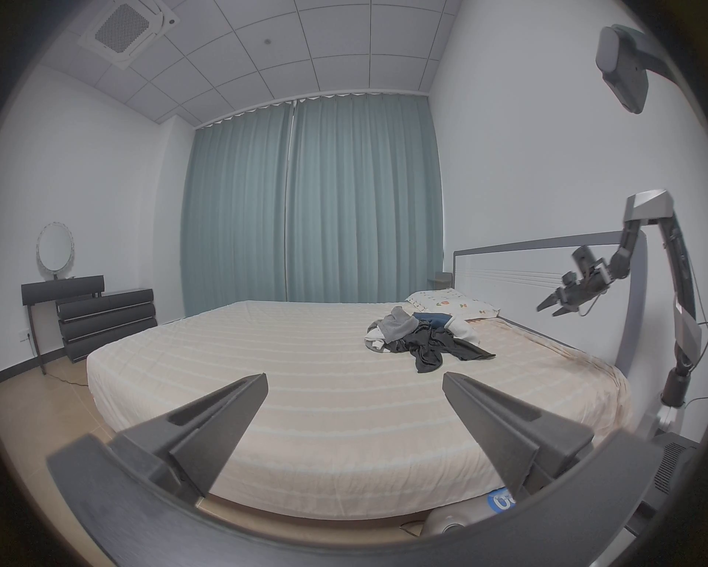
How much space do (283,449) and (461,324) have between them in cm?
74.8

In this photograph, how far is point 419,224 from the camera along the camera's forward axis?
1921mm

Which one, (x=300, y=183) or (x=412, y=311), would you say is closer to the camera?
(x=412, y=311)

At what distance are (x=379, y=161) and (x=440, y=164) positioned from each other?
26.59 inches

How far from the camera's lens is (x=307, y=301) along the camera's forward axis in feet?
6.699

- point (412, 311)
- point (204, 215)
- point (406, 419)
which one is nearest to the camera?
point (406, 419)

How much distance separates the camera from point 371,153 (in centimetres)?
185.0

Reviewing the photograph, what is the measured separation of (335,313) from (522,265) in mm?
1177

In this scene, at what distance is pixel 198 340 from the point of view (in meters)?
0.715

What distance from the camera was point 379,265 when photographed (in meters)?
1.971

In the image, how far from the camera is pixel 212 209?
1993 mm

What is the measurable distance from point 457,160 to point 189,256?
3.276 m

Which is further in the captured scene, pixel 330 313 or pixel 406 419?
pixel 330 313

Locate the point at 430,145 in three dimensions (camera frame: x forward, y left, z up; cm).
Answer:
(179.9, -87.5, 155.9)

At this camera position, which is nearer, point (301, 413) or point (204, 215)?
point (301, 413)

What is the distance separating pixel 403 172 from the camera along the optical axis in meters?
1.860

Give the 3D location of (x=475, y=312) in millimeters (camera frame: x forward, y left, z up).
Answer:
(1015, -722, -170)

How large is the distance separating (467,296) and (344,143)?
1992 millimetres

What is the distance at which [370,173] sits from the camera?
187.5 centimetres

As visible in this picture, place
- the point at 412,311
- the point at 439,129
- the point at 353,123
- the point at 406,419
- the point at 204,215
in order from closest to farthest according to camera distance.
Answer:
the point at 406,419
the point at 412,311
the point at 439,129
the point at 353,123
the point at 204,215

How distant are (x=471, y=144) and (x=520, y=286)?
1.150 meters

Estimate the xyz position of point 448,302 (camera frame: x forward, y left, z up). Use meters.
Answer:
(1.099, -0.581, -0.119)

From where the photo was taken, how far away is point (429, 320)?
2.656ft
